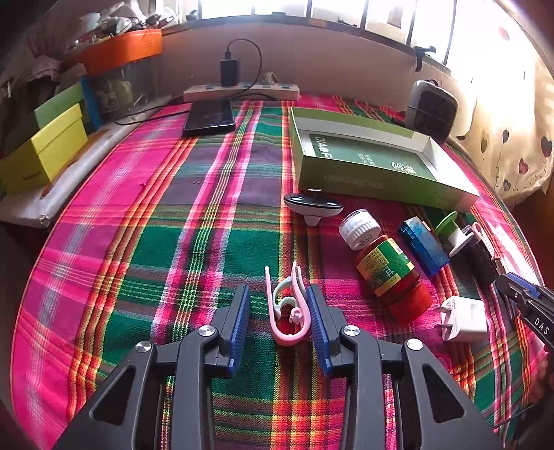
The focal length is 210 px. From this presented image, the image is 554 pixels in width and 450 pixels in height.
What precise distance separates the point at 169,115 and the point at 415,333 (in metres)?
0.470

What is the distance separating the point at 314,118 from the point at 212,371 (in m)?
0.303

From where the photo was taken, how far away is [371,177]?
6.82 inches

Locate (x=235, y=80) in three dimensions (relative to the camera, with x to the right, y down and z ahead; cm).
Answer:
(-8.9, -33.9, 37.2)

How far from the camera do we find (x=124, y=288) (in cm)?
12.1

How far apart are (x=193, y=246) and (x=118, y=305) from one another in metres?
0.073

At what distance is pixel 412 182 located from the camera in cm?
17.3

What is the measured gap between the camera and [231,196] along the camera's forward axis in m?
0.182

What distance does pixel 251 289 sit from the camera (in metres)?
0.131

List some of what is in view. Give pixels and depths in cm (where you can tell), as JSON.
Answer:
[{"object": "plaid tablecloth", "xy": [149, 242], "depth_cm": 14.8}, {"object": "power strip", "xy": [240, 92], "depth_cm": 36.8}, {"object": "black phone", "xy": [208, 117], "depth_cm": 28.2}, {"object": "green box", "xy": [374, 163]}]

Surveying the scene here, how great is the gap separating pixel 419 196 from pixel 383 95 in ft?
1.517

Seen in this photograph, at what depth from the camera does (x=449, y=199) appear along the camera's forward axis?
0.187m

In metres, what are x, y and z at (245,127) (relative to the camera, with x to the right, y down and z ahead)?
(-0.044, -0.150, 0.270)

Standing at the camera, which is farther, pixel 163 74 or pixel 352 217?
pixel 163 74

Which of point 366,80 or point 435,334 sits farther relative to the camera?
point 366,80

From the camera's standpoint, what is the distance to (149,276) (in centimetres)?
13.0

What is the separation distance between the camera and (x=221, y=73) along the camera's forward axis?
35.5cm

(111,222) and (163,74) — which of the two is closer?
(111,222)
